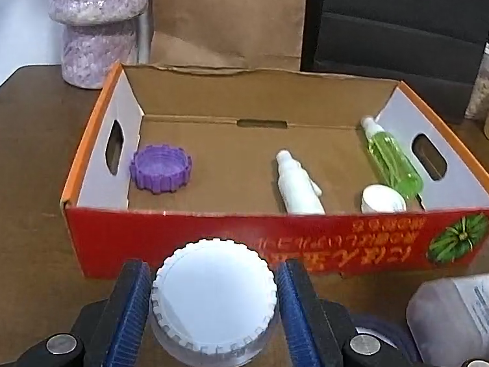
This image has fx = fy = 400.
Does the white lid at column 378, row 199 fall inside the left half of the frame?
no

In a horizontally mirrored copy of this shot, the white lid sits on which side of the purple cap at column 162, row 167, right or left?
left

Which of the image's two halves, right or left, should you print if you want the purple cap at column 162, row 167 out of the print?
right

